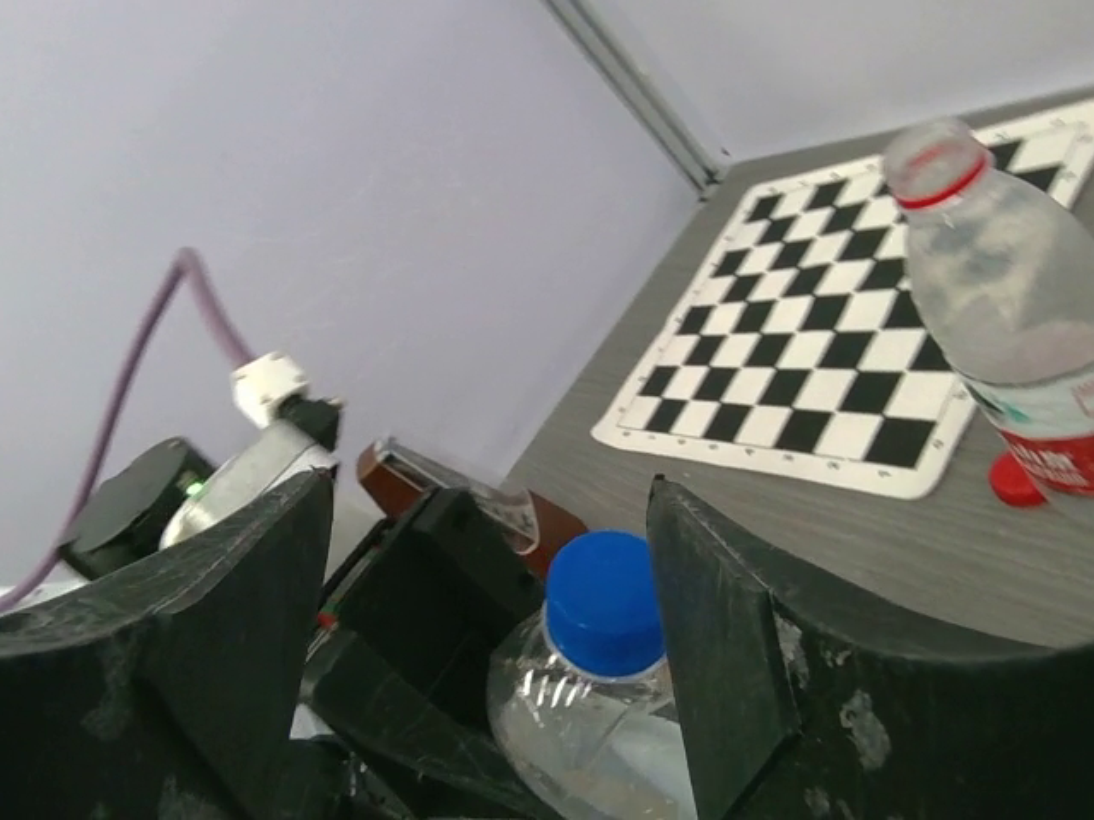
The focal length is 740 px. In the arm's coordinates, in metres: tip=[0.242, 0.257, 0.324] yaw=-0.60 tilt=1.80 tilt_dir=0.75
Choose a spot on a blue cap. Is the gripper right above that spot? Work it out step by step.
Blue cap: pixel (604, 624)
Going straight down, the gripper lands at: (608, 596)
Gap right in the picture ≈ -0.004 m
Gap up in the picture ≈ -0.005 m
Picture right, in the arm's axes = (cos(yaw), sin(yaw)) = (cos(-0.60), sin(-0.60)) = (0.825, -0.565)
Picture up, in the arm's axes = (-sin(yaw), cos(yaw)) = (0.565, 0.825)
Move = gap right × picture right + gap up × picture up = -0.004 × (0.825, -0.565) + (-0.005) × (0.565, 0.825) = (-0.006, -0.002) m
Goal = tip + move = (0.242, 0.257) + (-0.006, -0.002) = (0.236, 0.255) m
Length of the move = √((-0.006)² + (-0.002)²) = 0.006 m
Lined up (within 0.02 m)? 0.006 < 0.02, so yes
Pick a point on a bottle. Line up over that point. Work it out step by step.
Bottle: pixel (1021, 303)
Going straight down, the gripper lands at: (608, 596)
Gap right in the picture ≈ 0.128 m
Gap up in the picture ≈ 0.128 m
Picture right, in the arm's axes = (cos(yaw), sin(yaw)) = (cos(-0.60), sin(-0.60)) = (0.825, -0.565)
Picture up, in the arm's axes = (-sin(yaw), cos(yaw)) = (0.565, 0.825)
Move = gap right × picture right + gap up × picture up = 0.128 × (0.825, -0.565) + 0.128 × (0.565, 0.825) = (0.178, 0.033) m
Goal = tip + move = (0.242, 0.257) + (0.178, 0.033) = (0.420, 0.290) m
Length of the move = √(0.178² + 0.033²) = 0.181 m
Lined up to begin with (within 0.02 m)? 0.181 ≥ 0.02, so no
